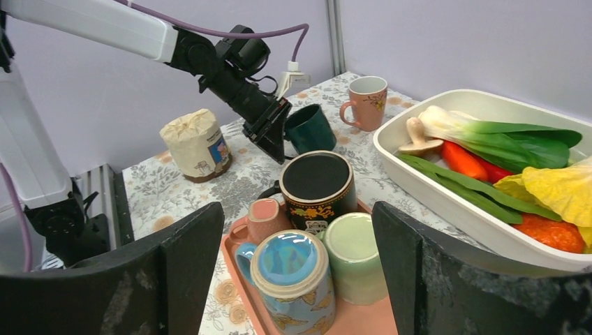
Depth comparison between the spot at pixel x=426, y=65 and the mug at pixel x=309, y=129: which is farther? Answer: My answer is the spot at pixel x=426, y=65.
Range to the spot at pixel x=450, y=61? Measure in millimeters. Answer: Maybe 629 millimeters.
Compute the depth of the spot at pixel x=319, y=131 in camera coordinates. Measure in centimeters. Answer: 56.8 centimeters from the camera.
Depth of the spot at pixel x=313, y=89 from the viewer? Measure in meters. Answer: The camera is 0.891 meters from the spot at pixel x=313, y=89.
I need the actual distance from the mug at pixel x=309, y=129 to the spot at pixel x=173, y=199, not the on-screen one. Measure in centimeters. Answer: Estimated: 31.7 centimeters.
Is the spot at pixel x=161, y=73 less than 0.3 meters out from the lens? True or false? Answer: False
